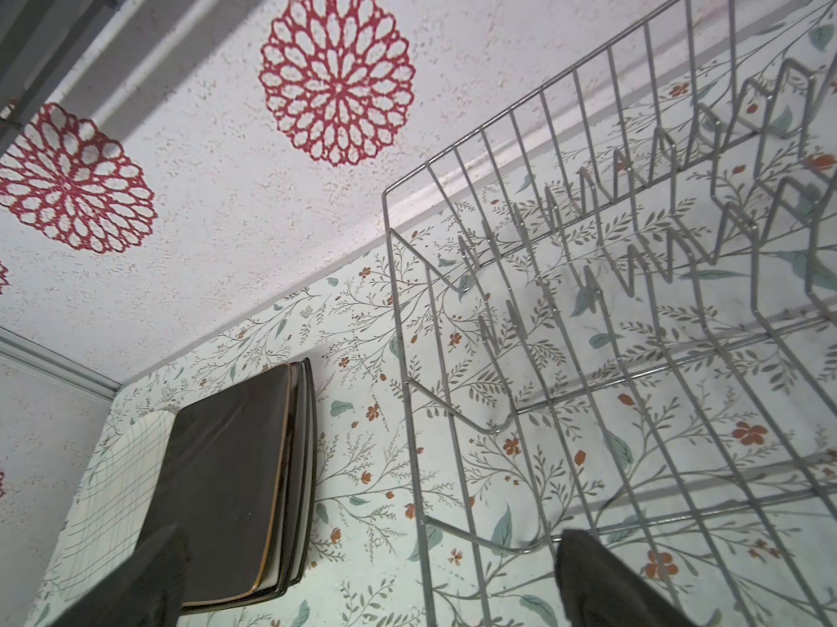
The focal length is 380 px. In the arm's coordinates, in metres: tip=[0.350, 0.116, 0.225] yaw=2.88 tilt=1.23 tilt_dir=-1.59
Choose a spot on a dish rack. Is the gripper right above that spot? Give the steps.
Dish rack: pixel (662, 367)
Where the gripper would land: (572, 621)
Offset right in the picture ≈ 0.099 m
Offset up in the picture ≈ 0.124 m
Picture right, in the arm's axes = (cos(yaw), sin(yaw)) = (cos(2.88), sin(2.88)) = (-0.966, 0.259)
Picture up, in the arm's axes = (-sin(yaw), cos(yaw)) = (-0.259, -0.966)
Move = offset right * picture right + offset up * picture up = 0.099 * (-0.966, 0.259) + 0.124 * (-0.259, -0.966) = (-0.128, -0.094) m
Target = tip + move = (0.350, 0.116) + (-0.128, -0.094) = (0.222, 0.022) m
Length of the move = sqrt((-0.128)^2 + (-0.094)^2) = 0.159 m
Lined up (within 0.02 m)? 0.159 >= 0.02, so no
